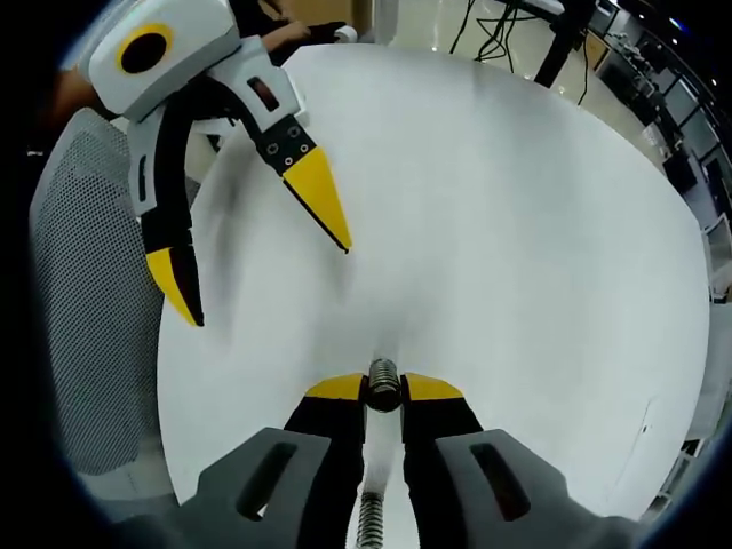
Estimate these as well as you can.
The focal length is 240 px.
Question: Tell me the distance from the camera to the surface at (251, 251). In cm, please. Roughly is fine.
Answer: 16 cm

Question: Tell me the distance from the camera to the surface at (373, 103). In cm, please. Roughly is fine.
Answer: 19 cm

Question: Tell me the distance from the camera to the surface at (495, 243). In cm, please. Roughly is fine.
Answer: 16 cm

Question: Tell me the distance from the camera to the surface at (477, 402). In cm, please. Roughly is fine.
Answer: 13 cm

Question: Tell me the distance from the camera to the surface at (548, 114). In cm, please. Roughly is fine.
Answer: 20 cm

Question: Tell me the distance from the camera to the surface at (326, 269). In cm, please. Roughly is fine.
Answer: 16 cm

Question: Find the depth of the surface at (315, 399). In cm, please. Roughly is fine.
Answer: 8 cm

Question: what is distance between the surface at (548, 114) and the surface at (373, 103)
In cm, please. Roughly is fine.
Answer: 22 cm

